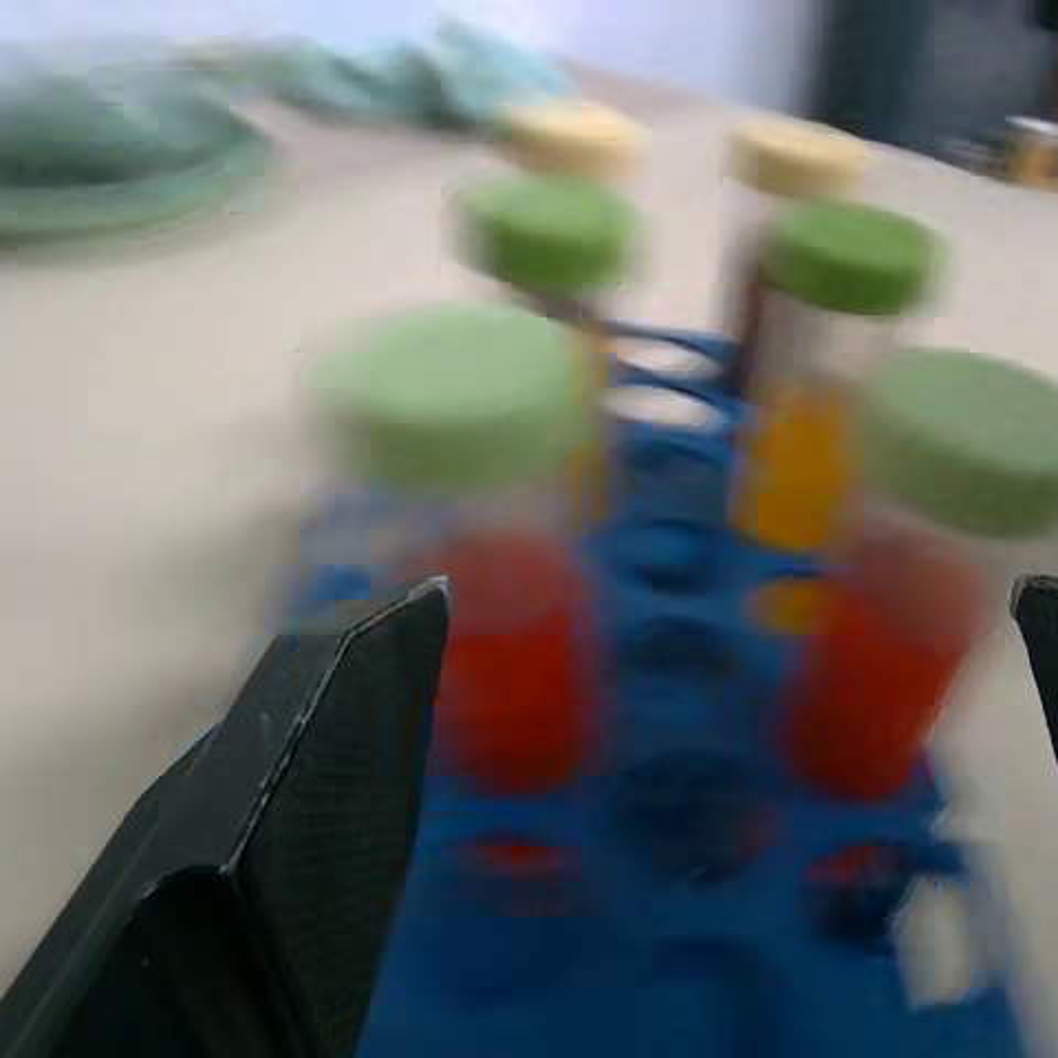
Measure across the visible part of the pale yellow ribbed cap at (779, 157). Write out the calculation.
Physical size ≈ 3.6 cm
Opposite edges: (730, 157), (867, 157)
Size in pixels = 867 − 730 = 137 px
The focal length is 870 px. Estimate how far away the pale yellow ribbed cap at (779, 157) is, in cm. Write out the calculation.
Distance from the camera = focal length × physical size ÷ size in pixels = 870 × 3.6 ÷ 137 = 22.9 cm
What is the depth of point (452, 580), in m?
0.121
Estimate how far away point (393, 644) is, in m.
0.084
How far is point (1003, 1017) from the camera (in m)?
0.133
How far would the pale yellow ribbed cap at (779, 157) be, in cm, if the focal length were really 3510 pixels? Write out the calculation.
Distance from the camera = focal length × physical size ÷ size in pixels = 3510 × 3.6 ÷ 137 = 92.2 cm
